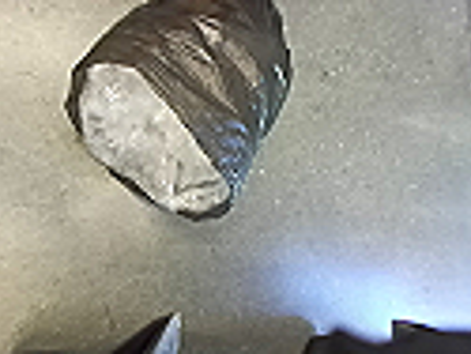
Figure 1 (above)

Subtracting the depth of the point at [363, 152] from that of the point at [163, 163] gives -14.8 inches.
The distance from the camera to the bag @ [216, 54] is 16.6 inches.
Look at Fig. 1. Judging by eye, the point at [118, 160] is 20.8 inches from the camera.
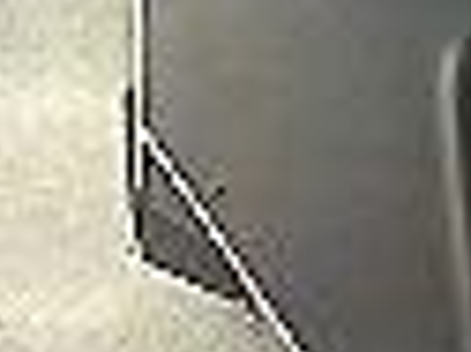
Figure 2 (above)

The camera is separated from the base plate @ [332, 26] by 16.8 inches.
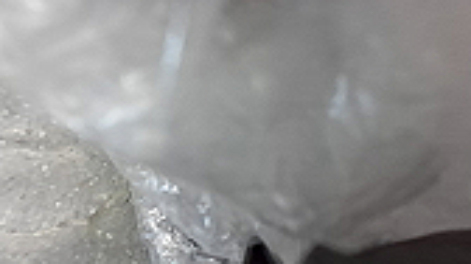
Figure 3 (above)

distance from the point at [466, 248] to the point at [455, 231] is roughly 0.3 inches
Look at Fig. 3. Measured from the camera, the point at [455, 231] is 4.6 inches away.
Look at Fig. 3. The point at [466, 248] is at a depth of 4.3 inches.
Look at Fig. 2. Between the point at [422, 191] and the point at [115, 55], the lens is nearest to the point at [422, 191].
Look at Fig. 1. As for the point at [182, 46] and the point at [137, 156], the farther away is the point at [137, 156].
